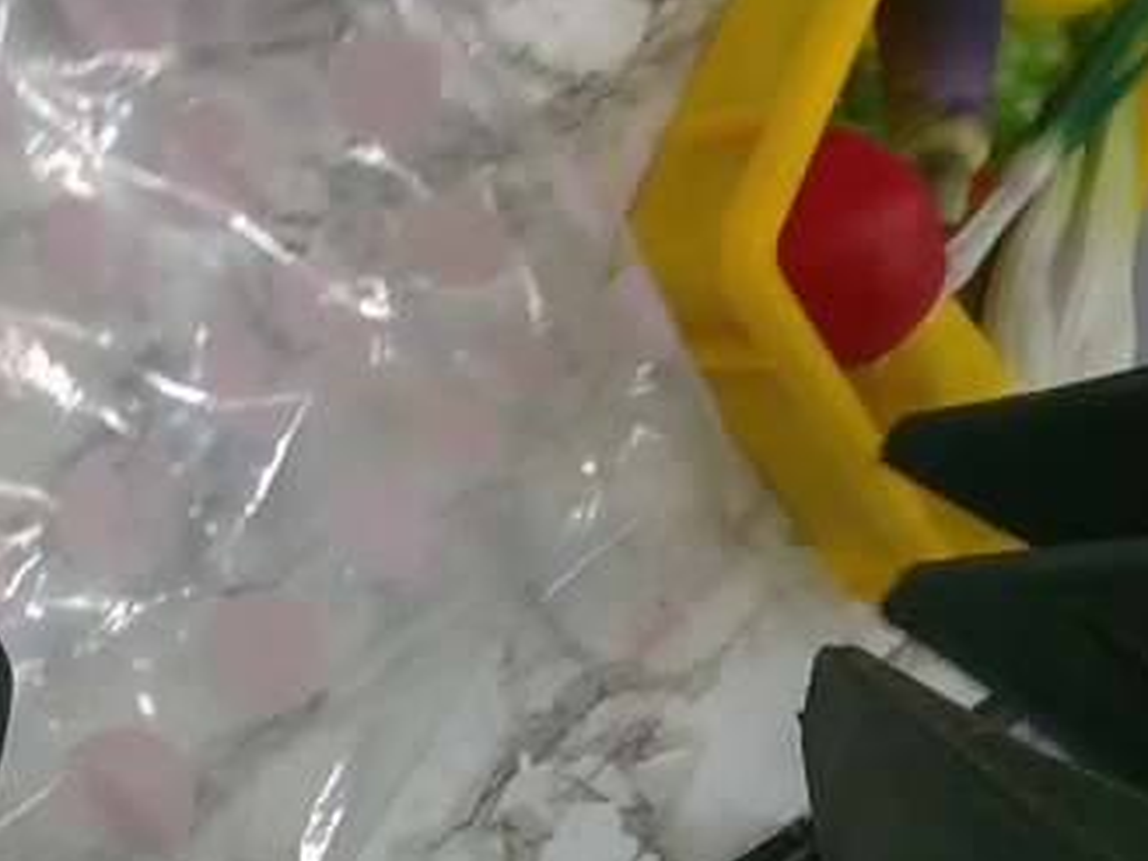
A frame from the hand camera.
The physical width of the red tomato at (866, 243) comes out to 2 inches.
